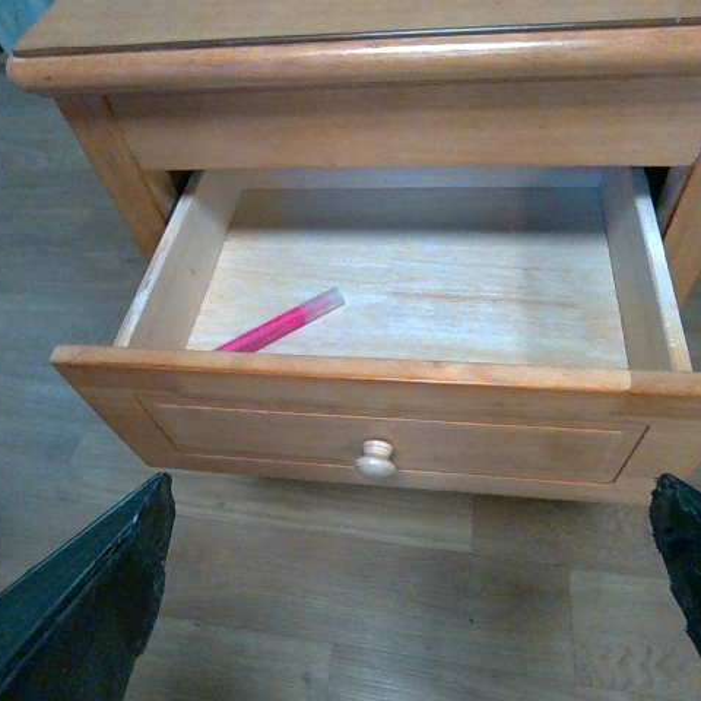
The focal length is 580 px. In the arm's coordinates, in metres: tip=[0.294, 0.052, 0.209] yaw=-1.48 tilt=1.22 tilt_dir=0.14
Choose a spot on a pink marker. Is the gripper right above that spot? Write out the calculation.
Pink marker: pixel (281, 320)
Going straight down, the gripper lands: below the image
Gap right in the image ≈ -0.095 m
Gap up in the image ≈ 0.260 m
Image right, in the arm's axes = (cos(yaw), sin(yaw)) = (cos(-1.48), sin(-1.48)) = (0.091, -0.996)
Image up, in the arm's axes = (-sin(yaw), cos(yaw)) = (0.996, 0.091)
Move = gap right × image right + gap up × image up = -0.095 × (0.091, -0.996) + 0.260 × (0.996, 0.091) = (0.250, 0.118) m
Target = tip + move = (0.294, 0.052) + (0.250, 0.118) = (0.544, 0.170) m
Distance to move = √(0.250² + 0.118²) = 0.276 m
Lined up (within 0.02 m)? 0.276 ≥ 0.02, so no
